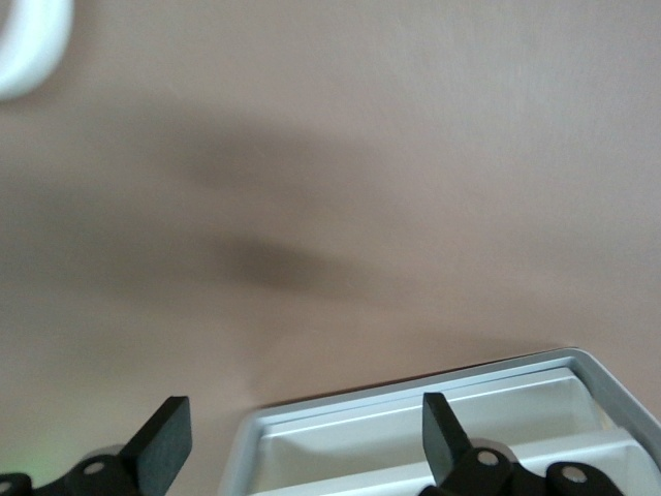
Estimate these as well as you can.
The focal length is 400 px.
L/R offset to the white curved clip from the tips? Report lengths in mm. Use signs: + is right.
-159
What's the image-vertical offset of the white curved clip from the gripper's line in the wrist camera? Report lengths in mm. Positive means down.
-181
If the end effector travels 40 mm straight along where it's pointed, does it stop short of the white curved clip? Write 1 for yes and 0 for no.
1
